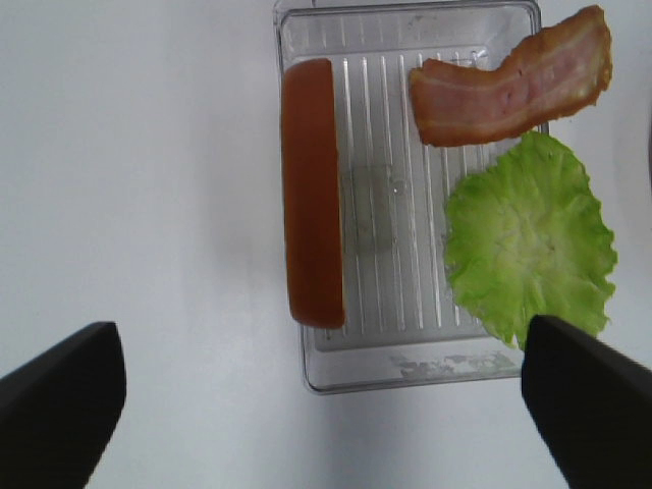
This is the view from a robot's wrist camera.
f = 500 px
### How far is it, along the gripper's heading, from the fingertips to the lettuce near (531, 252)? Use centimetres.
I'd say 14.4 cm.

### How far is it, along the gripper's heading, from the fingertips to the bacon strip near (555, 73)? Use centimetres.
I'd say 14.6 cm.

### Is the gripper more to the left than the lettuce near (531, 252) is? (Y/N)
Y

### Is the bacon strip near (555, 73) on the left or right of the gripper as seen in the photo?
It's right for the bacon strip near (555, 73).

